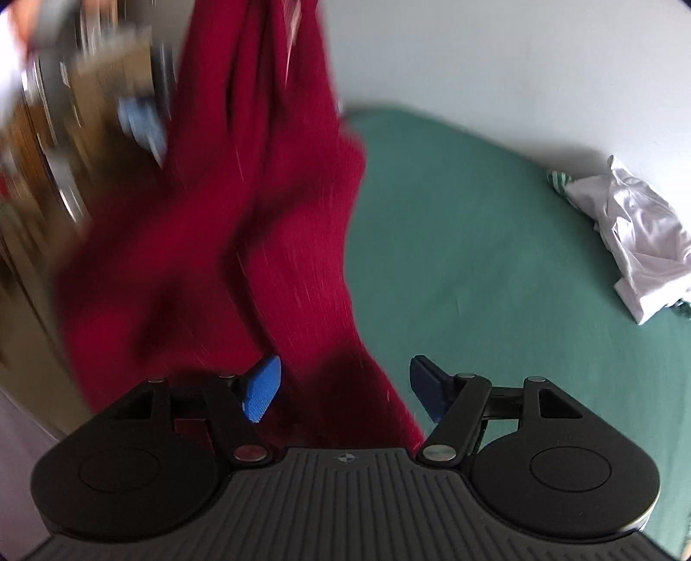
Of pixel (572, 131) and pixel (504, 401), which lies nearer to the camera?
Pixel (504, 401) sits closer.
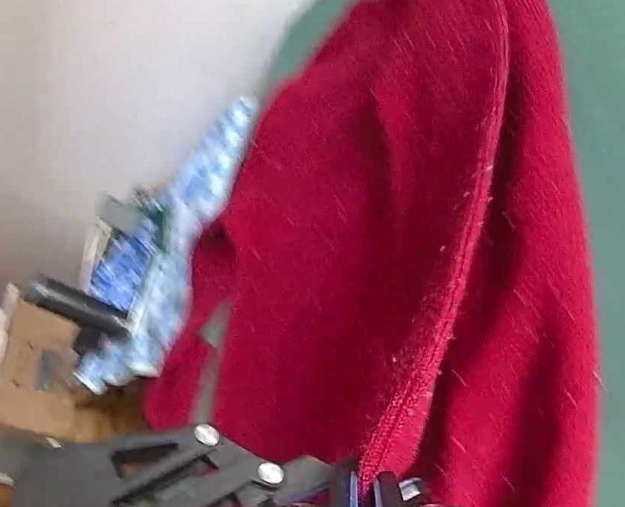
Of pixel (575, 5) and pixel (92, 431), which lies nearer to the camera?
Pixel (575, 5) sits closer.
